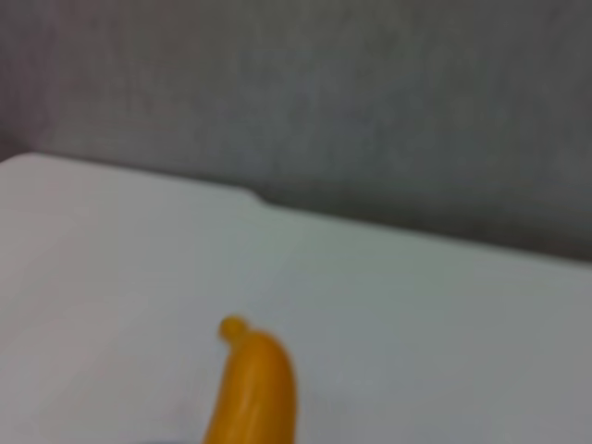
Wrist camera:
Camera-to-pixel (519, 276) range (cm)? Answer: 47.8
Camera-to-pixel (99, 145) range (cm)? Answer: 80.5
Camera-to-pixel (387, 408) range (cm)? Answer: 37.3
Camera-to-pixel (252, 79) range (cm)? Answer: 61.1
